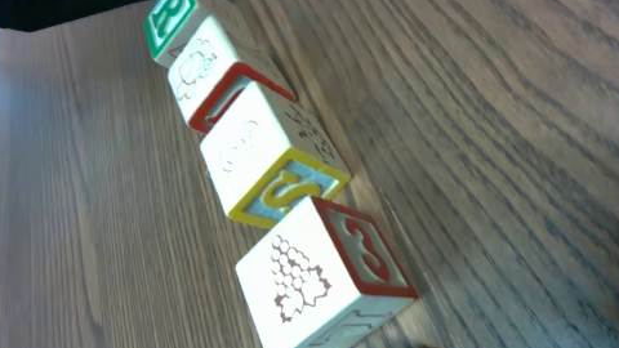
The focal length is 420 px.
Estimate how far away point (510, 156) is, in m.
0.107
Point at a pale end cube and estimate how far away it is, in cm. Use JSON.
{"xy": [325, 285], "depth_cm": 9.5}
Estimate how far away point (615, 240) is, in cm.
9.0
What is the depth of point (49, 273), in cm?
25.8
